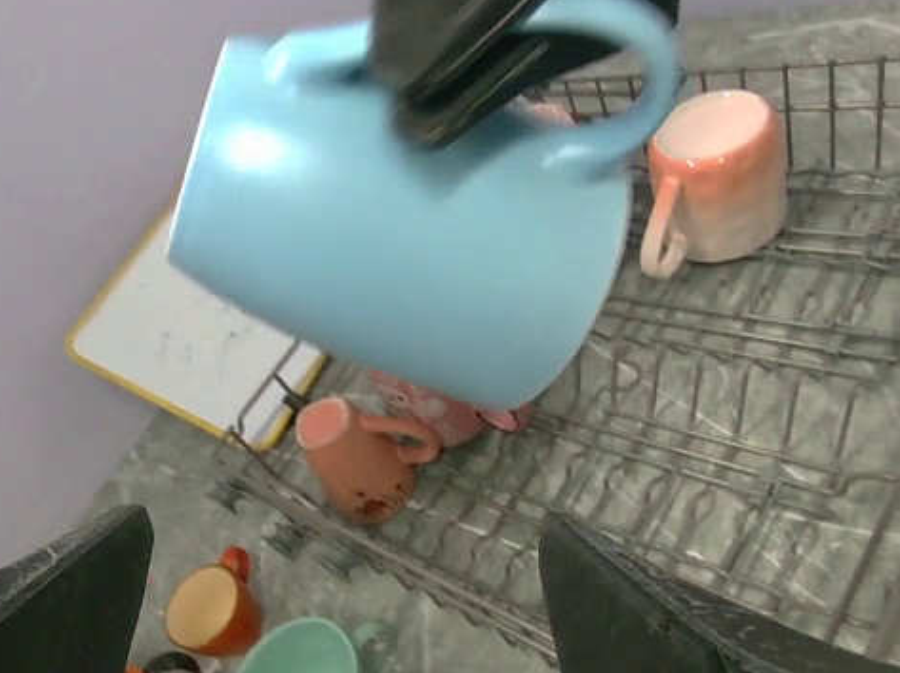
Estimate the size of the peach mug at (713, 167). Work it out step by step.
Actual size ≈ 11.8 cm
Edges: (713, 92), (713, 261)
Size in pixels = 261 - 92 = 169 px
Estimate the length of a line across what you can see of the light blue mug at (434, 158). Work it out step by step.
Actual size ≈ 10.5 cm
Edges: (211, 82), (627, 224)
Size in pixels = √((627 - 211)² + (224 - 82)²) = 440 px
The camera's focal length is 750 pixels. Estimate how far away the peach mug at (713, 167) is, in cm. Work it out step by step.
Distance from the camera = focal length · actual size / size in pixels = 750 · 11.8 / 169 = 52.4 cm
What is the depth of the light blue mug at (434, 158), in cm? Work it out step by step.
Distance from the camera = focal length · actual size / size in pixels = 750 · 10.5 / 440 = 17.9 cm
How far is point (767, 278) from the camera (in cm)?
53.7
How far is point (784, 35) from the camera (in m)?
0.679
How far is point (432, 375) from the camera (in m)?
0.205
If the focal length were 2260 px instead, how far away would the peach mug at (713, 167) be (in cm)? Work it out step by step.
Distance from the camera = focal length · actual size / size in pixels = 2260 · 11.8 / 169 = 157.8 cm
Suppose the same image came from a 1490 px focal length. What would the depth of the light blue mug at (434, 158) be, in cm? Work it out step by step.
Distance from the camera = focal length · actual size / size in pixels = 1490 · 10.5 / 440 = 35.6 cm
